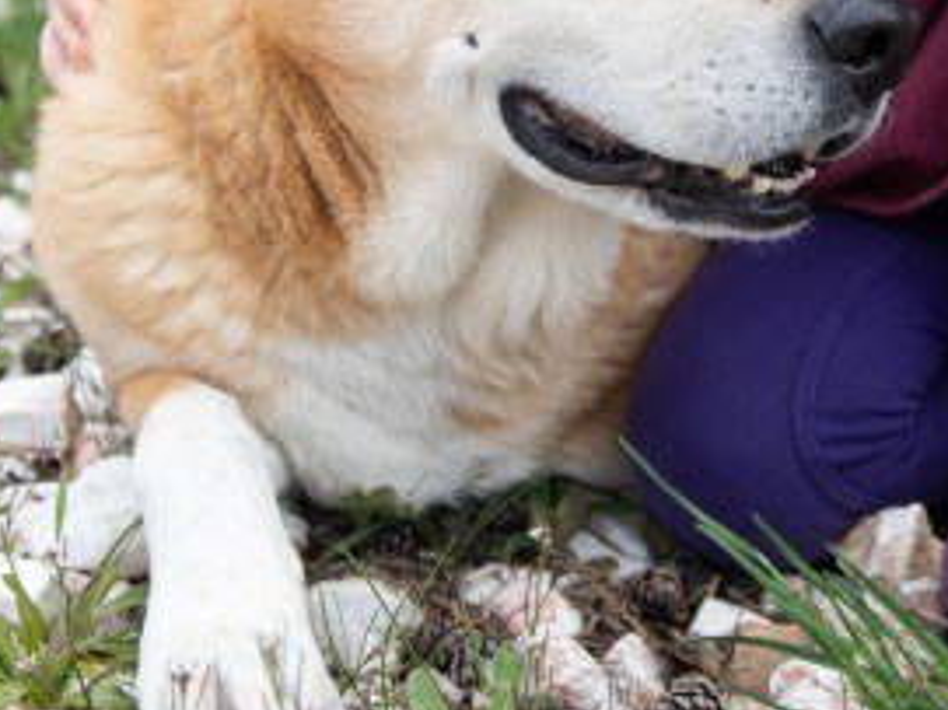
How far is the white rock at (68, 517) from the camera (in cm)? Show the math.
Edge pixels: (6, 524), (142, 523)
Actual size: about 4.1 cm
Size in pixels = sqrt((142 - 6)^2 + (524 - 523)^2) = 136 px
Focal length: about 2950 px
Distance = focal length * actual size / size in pixels = 2950 * 4.1 / 136 = 88.9 cm
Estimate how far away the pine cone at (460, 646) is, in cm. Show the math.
Edge pixels: (425, 608), (491, 658)
Actual size: about 2.3 cm
Size in pixels = sqrt((491 - 425)^2 + (658 - 608)^2) = 83 px
Distance = focal length * actual size / size in pixels = 2950 * 2.3 / 83 = 81.7 cm
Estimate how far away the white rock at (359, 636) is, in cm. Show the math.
Edge pixels: (312, 620), (422, 620)
Actual size: about 3.2 cm
Size in pixels = 422 - 312 = 110 px
Distance = focal length * actual size / size in pixels = 2950 * 3.2 / 110 = 85.8 cm
